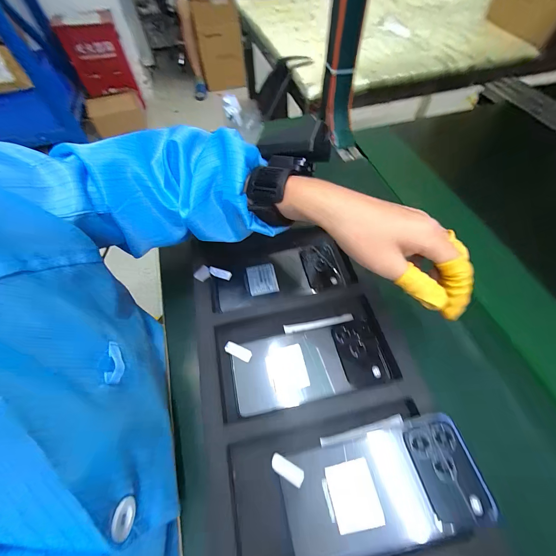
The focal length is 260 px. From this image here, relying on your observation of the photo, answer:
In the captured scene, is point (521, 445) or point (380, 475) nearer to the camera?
point (380, 475)

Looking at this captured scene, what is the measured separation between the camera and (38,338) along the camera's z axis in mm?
154

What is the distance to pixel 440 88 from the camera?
0.655 m

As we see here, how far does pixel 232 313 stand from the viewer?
0.307 m

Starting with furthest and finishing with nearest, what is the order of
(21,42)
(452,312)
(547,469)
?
(21,42), (547,469), (452,312)

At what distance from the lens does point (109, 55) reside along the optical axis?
156.8 centimetres

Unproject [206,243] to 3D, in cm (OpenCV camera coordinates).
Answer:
(-10.5, -5.0, 38.3)

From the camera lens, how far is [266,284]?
334 millimetres

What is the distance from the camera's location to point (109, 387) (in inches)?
7.19

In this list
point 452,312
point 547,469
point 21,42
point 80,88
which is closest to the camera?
point 452,312

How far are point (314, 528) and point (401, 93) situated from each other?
2.688 feet

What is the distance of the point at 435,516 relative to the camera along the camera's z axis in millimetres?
203

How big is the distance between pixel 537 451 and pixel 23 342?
1.346 feet

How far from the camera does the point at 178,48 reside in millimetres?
2122

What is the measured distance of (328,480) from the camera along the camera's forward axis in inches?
8.84

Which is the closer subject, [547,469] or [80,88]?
[547,469]

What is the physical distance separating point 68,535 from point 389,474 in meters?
0.220

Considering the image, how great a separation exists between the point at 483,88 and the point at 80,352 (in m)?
0.990

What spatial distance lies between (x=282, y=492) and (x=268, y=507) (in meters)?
0.018

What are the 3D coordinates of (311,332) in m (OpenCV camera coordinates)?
(0.039, 0.063, 0.302)

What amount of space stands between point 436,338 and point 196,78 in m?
2.542

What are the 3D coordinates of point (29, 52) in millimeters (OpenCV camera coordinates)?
(-1424, -1294, 1505)

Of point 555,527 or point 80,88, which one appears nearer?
point 555,527
